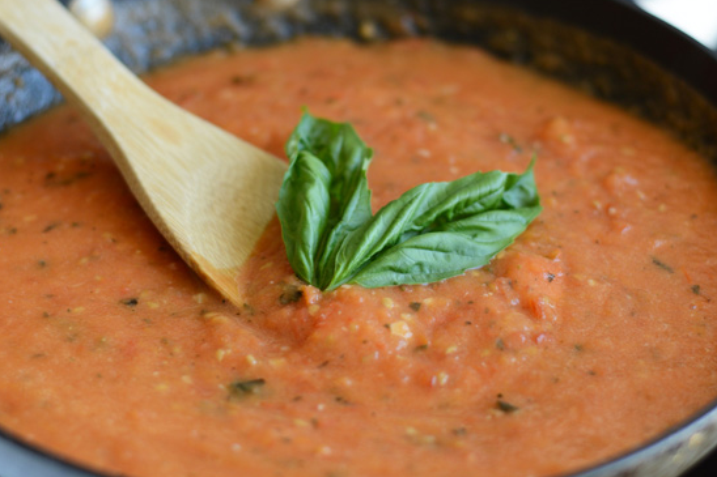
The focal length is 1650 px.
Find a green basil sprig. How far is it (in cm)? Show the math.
Location: (395, 228)
Opposite edges: (278, 201), (524, 230)
Size in pixels = √((524 - 278)² + (230 - 201)²) = 248 px
Real size ≈ 6.9 cm
Distance = focal length · real size / size in pixels = 1650 · 6.9 / 248 = 45.9 cm
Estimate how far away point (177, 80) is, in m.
0.55
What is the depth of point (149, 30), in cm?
55.4
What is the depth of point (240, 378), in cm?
43.1
